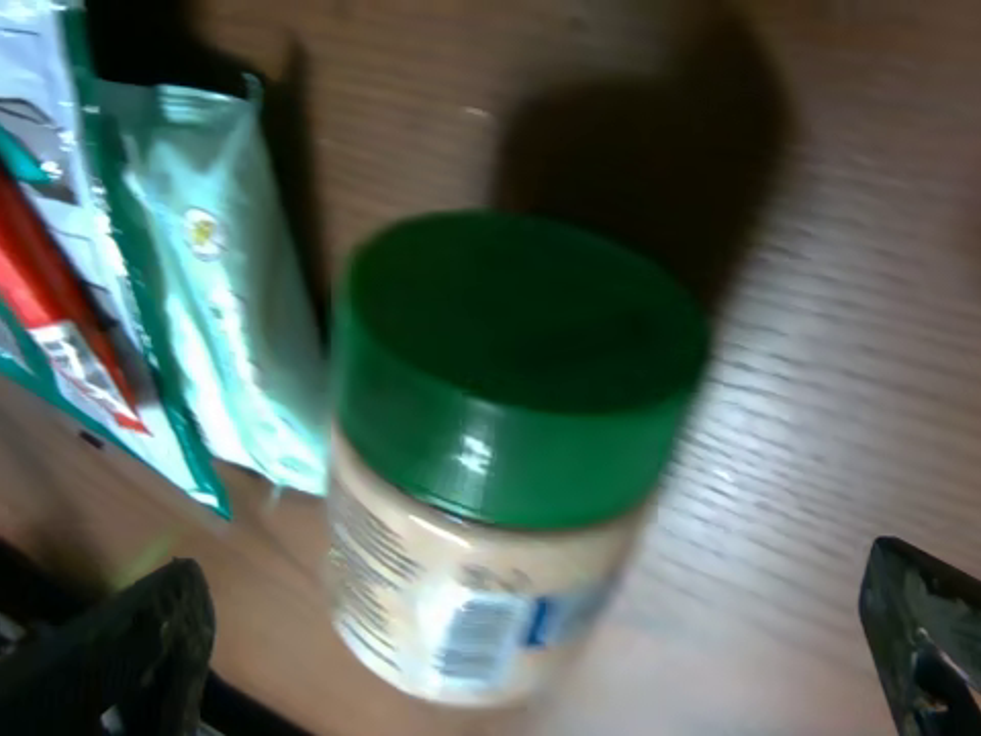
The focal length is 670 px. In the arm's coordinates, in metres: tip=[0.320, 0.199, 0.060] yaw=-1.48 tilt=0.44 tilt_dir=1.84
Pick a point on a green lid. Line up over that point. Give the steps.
Green lid: pixel (520, 344)
Where the gripper would land: (557, 545)
Gap right in the picture: about -0.010 m
Gap up in the picture: about 0.029 m
Picture right, in the arm's axes = (cos(yaw), sin(yaw)) = (cos(-1.48), sin(-1.48)) = (0.091, -0.996)
Picture up, in the arm's axes = (-sin(yaw), cos(yaw)) = (0.996, 0.091)
Move = gap right * picture right + gap up * picture up = -0.010 * (0.091, -0.996) + 0.029 * (0.996, 0.091) = (0.028, 0.013) m
Target = tip + move = (0.320, 0.199) + (0.028, 0.013) = (0.348, 0.212) m
Length of the move = sqrt(0.028^2 + 0.013^2) = 0.031 m
Lined up before the move (within 0.02 m)? 0.031 >= 0.02, so no
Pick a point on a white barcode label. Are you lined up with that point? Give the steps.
White barcode label: pixel (483, 632)
Where the gripper would land: (557, 545)
Gap right in the picture: about -0.012 m
Gap up in the picture: about -0.022 m
Picture right, in the arm's axes = (cos(yaw), sin(yaw)) = (cos(-1.48), sin(-1.48)) = (0.091, -0.996)
Picture up, in the arm's axes = (-sin(yaw), cos(yaw)) = (0.996, 0.091)
Move = gap right * picture right + gap up * picture up = -0.012 * (0.091, -0.996) + (-0.022) * (0.996, 0.091) = (-0.023, 0.010) m
Target = tip + move = (0.320, 0.199) + (-0.023, 0.010) = (0.297, 0.209) m
Length of the move = sqrt((-0.023)^2 + 0.010^2) = 0.025 m
Lined up (within 0.02 m)? 0.025 >= 0.02, so no
